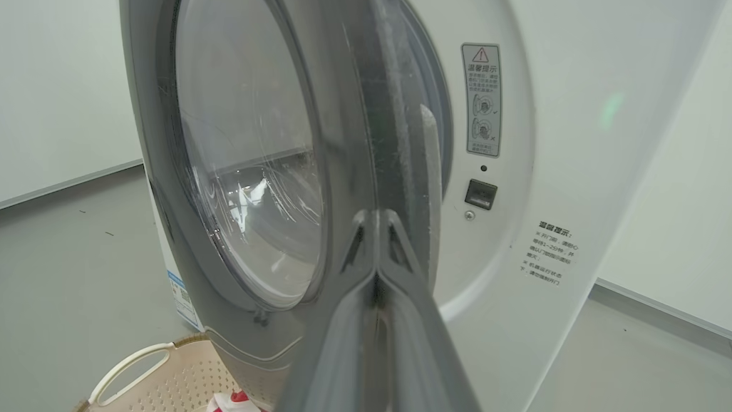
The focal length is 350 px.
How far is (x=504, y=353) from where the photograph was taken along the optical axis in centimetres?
30.1

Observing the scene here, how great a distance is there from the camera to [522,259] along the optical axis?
261 millimetres

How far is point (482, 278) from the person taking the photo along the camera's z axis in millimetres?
294

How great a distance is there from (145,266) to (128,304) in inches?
4.89

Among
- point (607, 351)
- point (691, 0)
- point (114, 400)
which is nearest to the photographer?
point (691, 0)

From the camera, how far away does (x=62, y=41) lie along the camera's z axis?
0.854 metres

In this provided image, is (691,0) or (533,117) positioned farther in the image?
(533,117)

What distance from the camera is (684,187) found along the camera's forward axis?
0.674 m

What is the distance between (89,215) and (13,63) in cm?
40.6

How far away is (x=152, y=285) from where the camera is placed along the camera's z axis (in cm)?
75.1

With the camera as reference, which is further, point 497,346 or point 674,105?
point 497,346

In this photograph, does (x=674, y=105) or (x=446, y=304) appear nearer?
(x=674, y=105)

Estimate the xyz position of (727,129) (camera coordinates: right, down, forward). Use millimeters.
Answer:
(647, -137, 605)

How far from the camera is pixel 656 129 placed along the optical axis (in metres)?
0.192

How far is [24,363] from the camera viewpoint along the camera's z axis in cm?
55.4

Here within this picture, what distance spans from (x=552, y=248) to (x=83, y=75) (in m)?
1.181

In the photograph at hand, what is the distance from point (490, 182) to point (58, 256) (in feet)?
3.236

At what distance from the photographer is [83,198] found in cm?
102.7

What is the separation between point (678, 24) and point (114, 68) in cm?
121.9

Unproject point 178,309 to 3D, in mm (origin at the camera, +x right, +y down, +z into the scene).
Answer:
(-359, 196, 657)

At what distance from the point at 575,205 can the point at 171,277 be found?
61.7 centimetres

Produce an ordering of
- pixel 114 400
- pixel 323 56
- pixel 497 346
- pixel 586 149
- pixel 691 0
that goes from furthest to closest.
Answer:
pixel 114 400
pixel 497 346
pixel 586 149
pixel 691 0
pixel 323 56

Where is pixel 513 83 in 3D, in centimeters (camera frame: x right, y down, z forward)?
(9.8, -8.2, 23.5)
